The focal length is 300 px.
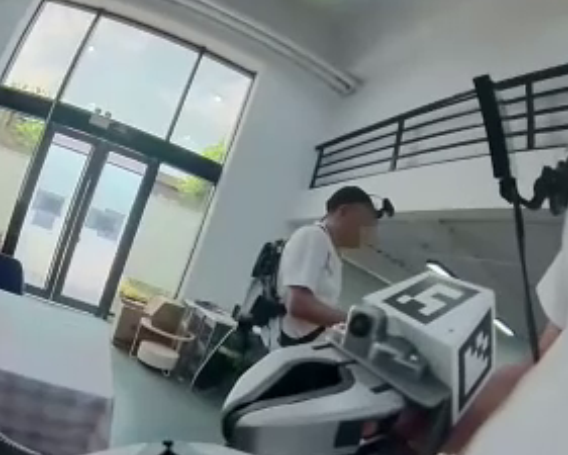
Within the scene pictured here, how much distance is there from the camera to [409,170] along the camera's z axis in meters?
3.40

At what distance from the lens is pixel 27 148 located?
3.14m

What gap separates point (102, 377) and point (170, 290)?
11.752ft

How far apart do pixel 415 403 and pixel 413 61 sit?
4.82m

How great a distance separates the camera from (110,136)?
146.80 inches

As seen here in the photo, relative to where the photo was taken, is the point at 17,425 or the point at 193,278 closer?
the point at 17,425

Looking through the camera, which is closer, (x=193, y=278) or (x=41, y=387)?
(x=41, y=387)

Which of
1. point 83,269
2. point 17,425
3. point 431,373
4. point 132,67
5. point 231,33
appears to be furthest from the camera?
point 231,33

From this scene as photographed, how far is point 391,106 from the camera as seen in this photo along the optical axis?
4.18 m

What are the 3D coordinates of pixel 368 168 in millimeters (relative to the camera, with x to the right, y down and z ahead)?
(1071, -739, 4106)

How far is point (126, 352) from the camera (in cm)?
277.3

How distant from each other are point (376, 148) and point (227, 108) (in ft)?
7.16

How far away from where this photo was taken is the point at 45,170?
3275 mm

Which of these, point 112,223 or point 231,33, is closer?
point 112,223

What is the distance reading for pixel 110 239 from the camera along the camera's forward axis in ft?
12.04

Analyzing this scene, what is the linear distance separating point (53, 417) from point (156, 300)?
3.05 meters

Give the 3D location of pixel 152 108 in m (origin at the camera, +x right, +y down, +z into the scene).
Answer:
(-1.730, -1.773, 4.064)

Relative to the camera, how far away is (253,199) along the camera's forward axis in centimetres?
451.3

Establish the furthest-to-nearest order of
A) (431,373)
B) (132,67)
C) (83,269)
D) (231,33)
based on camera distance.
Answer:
(231,33) → (132,67) → (83,269) → (431,373)

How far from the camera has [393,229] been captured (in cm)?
383.5

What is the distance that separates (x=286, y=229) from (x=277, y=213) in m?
0.27

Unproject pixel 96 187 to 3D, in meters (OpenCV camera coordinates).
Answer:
(-2.445, -0.654, 3.626)

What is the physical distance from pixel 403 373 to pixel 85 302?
429.1 cm
